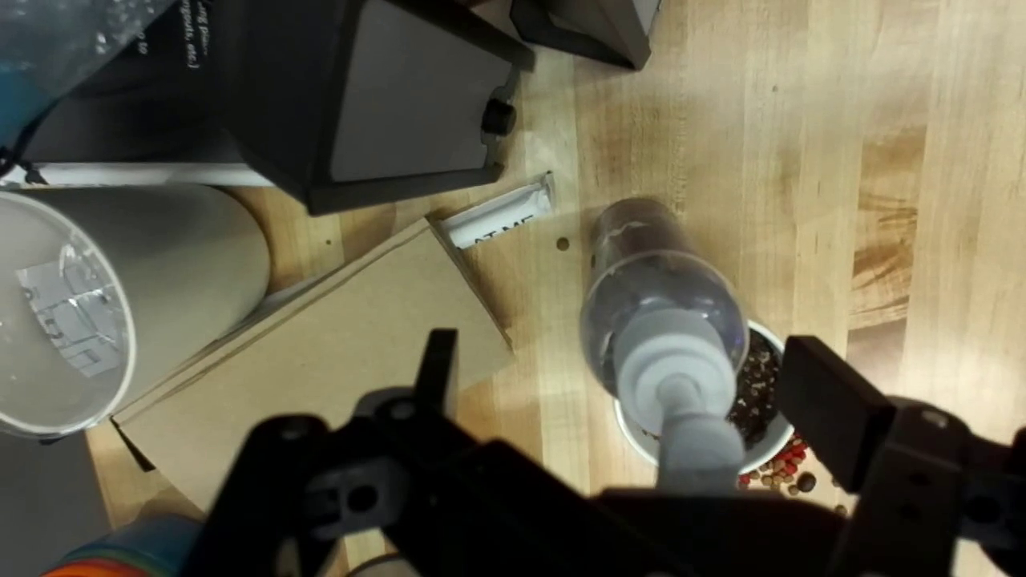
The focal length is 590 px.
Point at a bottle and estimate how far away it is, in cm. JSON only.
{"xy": [664, 387], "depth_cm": 13.3}
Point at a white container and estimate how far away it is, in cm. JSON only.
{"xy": [137, 261], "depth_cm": 22.8}
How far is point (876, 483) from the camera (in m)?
0.09
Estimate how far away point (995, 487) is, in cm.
11.0
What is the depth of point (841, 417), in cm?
13.1
